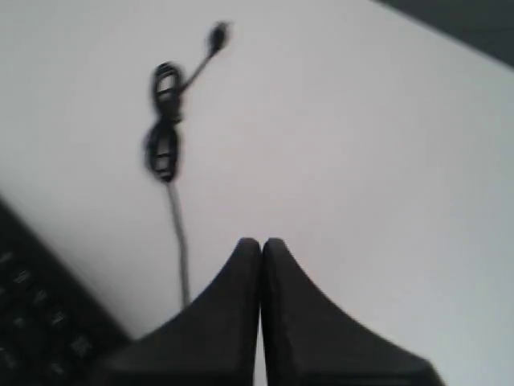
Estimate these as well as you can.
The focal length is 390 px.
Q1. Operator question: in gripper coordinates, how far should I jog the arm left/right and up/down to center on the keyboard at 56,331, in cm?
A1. left 11.4, down 8.8

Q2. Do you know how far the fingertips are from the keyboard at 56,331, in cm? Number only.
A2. 16.6

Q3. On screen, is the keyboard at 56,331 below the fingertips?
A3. yes

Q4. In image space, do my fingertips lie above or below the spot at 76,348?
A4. above

